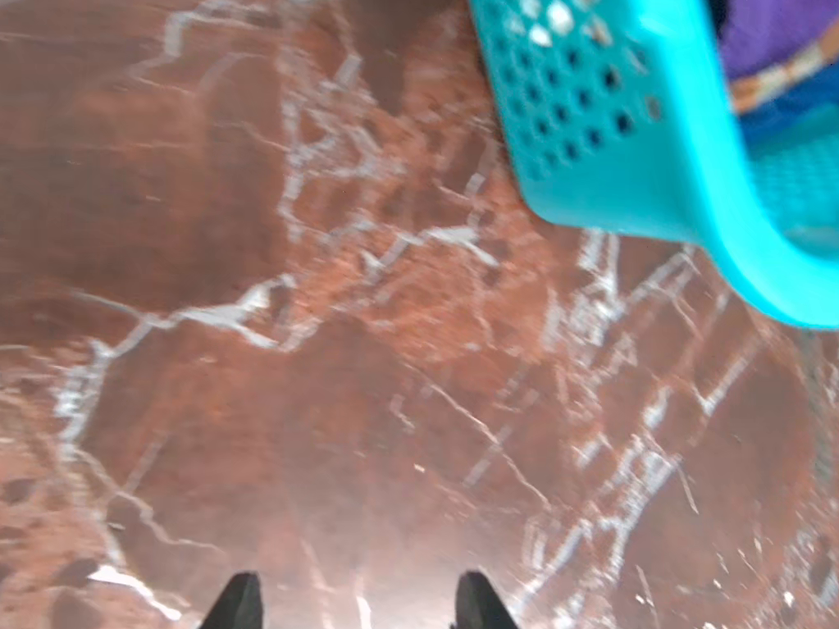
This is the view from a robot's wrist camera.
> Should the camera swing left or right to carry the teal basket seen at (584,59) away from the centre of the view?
left
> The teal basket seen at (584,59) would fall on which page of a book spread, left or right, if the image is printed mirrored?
left
